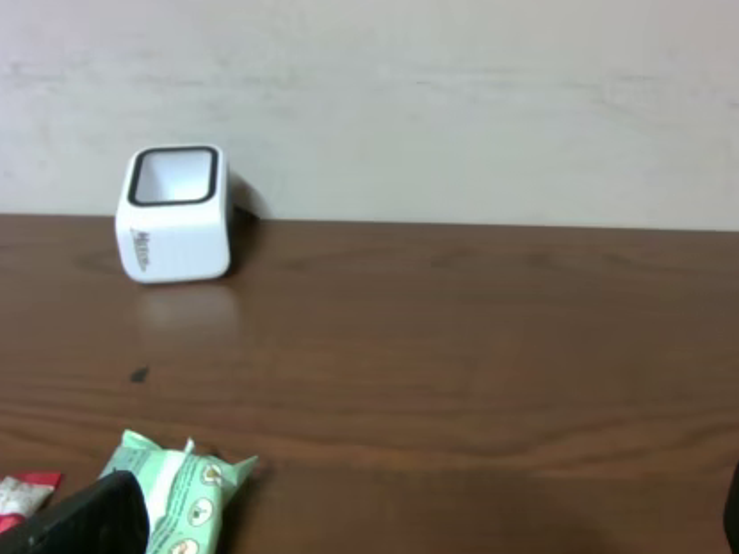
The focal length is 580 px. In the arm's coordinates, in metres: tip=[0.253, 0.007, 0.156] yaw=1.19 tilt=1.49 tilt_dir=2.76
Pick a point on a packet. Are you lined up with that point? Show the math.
Packet: pixel (191, 481)
Where the gripper would land if lowered vertically: below the picture
Gap right in the picture ≈ -0.112 m
Gap up in the picture ≈ 0.132 m
Picture right, in the arm's axes = (cos(yaw), sin(yaw)) = (cos(1.19), sin(1.19)) = (0.372, 0.928)
Picture up, in the arm's axes = (-sin(yaw), cos(yaw)) = (-0.928, 0.372)
Move = gap right · picture right + gap up · picture up = -0.112 · (0.372, 0.928) + 0.132 · (-0.928, 0.372) = (-0.164, -0.055) m
New position = tip + move = (0.253, 0.007) + (-0.164, -0.055) = (0.089, -0.048) m
Length of the move = √((-0.164)² + (-0.055)²) = 0.173 m
Lined up (within 0.02 m)? 0.173 ≥ 0.02, so no
